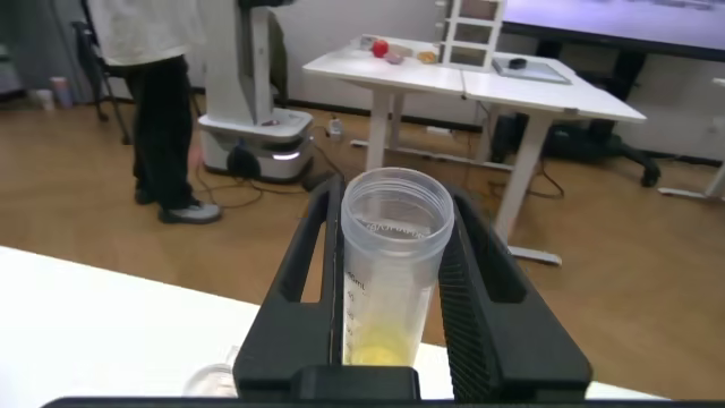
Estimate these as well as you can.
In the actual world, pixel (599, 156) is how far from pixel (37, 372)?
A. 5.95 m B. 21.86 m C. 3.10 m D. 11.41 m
C
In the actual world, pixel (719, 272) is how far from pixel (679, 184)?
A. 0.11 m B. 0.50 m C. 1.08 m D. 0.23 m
C
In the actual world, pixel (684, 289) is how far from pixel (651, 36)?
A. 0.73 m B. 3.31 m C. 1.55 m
C
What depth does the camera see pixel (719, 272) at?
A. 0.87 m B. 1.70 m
B
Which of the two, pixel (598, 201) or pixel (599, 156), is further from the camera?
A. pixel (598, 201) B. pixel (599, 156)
B
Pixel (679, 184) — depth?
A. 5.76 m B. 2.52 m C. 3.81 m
B
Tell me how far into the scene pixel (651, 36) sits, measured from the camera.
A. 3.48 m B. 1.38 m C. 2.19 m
C
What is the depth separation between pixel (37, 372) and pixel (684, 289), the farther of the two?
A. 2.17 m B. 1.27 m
B
